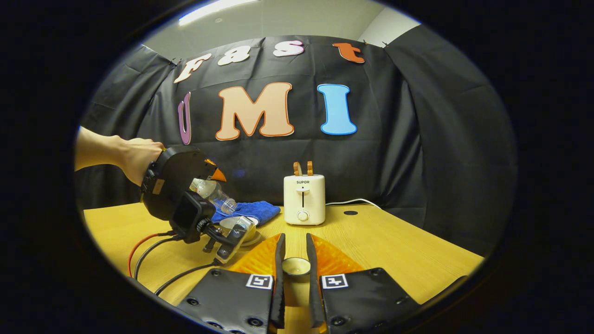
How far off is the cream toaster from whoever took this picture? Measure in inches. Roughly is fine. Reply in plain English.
The distance from the camera to the cream toaster is 17 inches.
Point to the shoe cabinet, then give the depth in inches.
I can't see the shoe cabinet here.
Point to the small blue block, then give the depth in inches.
This photo doesn't show any small blue block.
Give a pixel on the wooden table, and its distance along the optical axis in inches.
(394, 240), 10 inches
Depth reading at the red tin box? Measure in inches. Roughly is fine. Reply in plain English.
I can't spot any red tin box.
